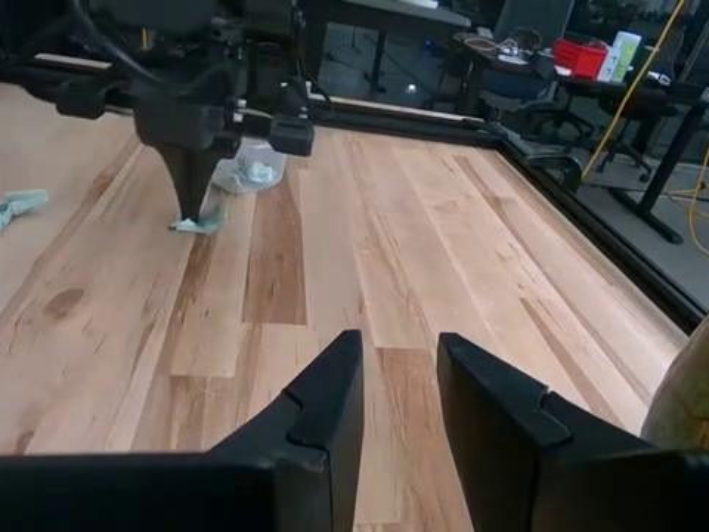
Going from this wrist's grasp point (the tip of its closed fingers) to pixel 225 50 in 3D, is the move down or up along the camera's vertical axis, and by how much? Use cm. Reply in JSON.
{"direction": "up", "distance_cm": 16.6}

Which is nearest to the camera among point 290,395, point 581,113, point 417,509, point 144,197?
point 290,395

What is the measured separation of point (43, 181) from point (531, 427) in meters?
0.481

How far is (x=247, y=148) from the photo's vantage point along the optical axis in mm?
448

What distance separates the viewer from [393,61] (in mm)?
3776

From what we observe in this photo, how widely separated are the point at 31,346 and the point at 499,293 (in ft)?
1.096

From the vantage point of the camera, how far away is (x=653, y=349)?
0.371 meters

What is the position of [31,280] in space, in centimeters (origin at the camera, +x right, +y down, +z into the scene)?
(-21.1, 0.9, 31.4)

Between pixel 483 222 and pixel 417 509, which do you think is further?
pixel 483 222

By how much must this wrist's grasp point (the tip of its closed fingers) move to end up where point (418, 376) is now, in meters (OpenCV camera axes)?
(0.029, 0.051, 0.194)

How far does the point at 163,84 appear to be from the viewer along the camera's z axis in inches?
11.43

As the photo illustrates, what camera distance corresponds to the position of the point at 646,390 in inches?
12.92

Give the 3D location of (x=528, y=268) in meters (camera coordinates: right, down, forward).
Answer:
(0.164, 0.002, 0.448)

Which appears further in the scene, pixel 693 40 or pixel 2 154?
pixel 693 40

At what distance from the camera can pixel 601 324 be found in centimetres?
38.9

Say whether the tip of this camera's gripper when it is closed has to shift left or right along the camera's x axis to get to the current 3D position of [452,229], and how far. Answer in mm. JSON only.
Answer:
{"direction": "right", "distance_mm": 89}

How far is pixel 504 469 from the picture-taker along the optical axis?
0.226 ft

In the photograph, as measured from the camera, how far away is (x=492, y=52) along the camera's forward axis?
267.0 centimetres

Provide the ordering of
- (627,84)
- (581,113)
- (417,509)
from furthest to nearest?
(581,113) → (627,84) → (417,509)

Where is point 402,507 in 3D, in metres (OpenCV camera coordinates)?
(0.023, 0.115, 0.226)

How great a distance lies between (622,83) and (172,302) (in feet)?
9.833

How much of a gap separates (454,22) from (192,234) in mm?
1090

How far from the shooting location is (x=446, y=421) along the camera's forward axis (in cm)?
9.7

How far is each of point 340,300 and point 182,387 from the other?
0.131 metres

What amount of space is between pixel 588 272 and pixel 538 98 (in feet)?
9.758

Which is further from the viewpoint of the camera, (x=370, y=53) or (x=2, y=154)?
(x=370, y=53)

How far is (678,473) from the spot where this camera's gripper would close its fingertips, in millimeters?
74
